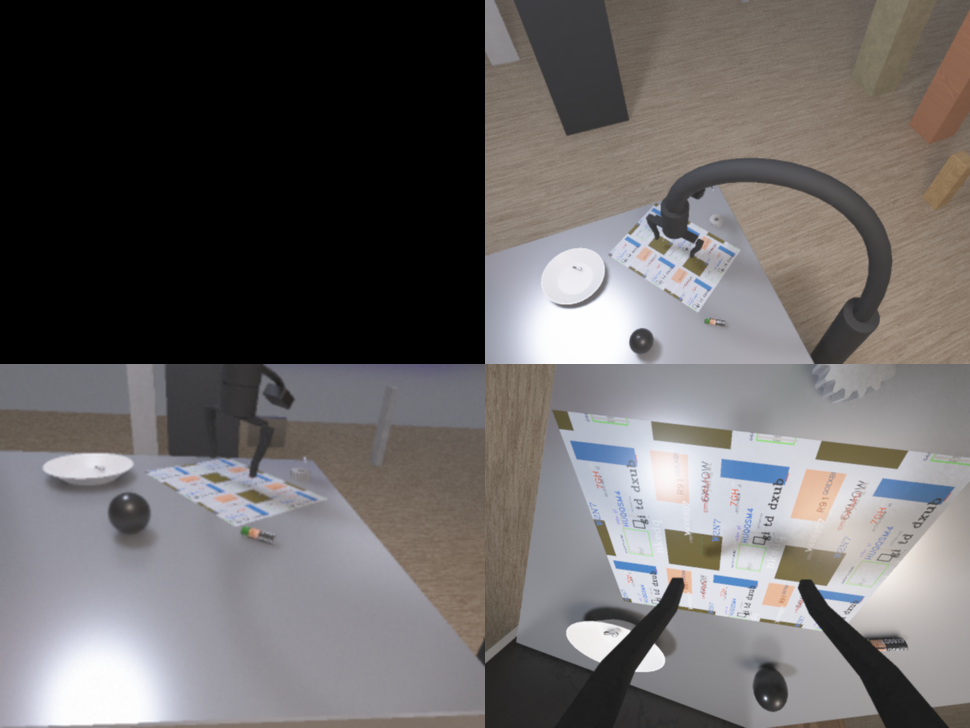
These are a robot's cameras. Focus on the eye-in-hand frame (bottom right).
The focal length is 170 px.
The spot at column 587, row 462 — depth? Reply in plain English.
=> Around 13.7 centimetres.
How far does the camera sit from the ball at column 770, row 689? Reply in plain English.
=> Around 25.7 centimetres.
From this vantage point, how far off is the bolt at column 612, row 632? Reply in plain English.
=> That's 26.5 centimetres.
